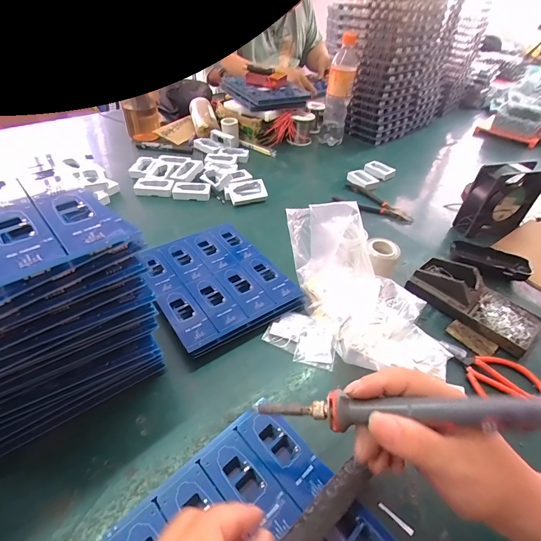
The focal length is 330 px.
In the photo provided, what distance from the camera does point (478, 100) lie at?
1.30 m

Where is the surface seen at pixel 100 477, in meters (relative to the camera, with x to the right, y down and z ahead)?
(-0.149, 0.182, 0.290)

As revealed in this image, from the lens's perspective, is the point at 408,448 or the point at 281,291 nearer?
the point at 408,448

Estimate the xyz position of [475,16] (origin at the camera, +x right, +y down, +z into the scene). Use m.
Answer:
(0.658, -0.817, 1.061)

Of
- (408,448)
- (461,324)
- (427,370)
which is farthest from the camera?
(461,324)

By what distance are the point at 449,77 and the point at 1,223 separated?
1.26 m

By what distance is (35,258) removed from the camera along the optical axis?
215 mm

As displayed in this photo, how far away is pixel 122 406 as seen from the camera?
1.095 feet

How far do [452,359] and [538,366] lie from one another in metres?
0.12

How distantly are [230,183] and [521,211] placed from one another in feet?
1.74

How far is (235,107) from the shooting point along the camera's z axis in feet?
2.62

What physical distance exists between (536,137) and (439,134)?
277 millimetres

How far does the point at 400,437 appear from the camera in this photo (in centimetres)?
20.4

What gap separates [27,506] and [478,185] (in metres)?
0.72

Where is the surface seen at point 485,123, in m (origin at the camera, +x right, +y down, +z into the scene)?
(0.690, -0.473, 1.060)

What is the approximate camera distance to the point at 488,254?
530 mm

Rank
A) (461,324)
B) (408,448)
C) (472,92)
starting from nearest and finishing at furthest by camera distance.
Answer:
(408,448)
(461,324)
(472,92)

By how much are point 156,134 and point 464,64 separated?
101.6cm

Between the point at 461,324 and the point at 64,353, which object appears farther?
the point at 461,324

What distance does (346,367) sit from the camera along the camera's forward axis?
38.2 centimetres

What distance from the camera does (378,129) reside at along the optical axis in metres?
0.87

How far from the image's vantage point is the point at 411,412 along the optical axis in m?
0.21
